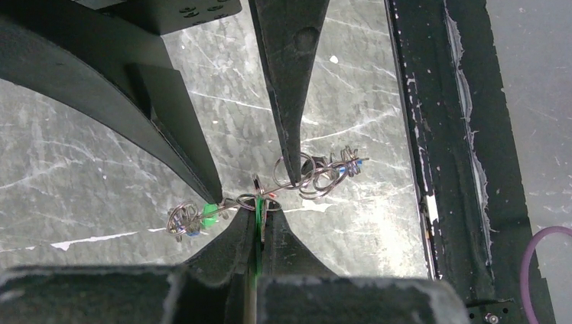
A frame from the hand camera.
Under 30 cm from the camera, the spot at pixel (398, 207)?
no
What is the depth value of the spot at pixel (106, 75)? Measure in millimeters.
around 85 mm
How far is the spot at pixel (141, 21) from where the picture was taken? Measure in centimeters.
around 11.9 cm
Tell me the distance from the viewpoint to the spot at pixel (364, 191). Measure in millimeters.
around 393 mm
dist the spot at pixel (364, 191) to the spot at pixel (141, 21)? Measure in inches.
around 12.7 in
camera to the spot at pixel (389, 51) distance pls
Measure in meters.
around 0.407 m
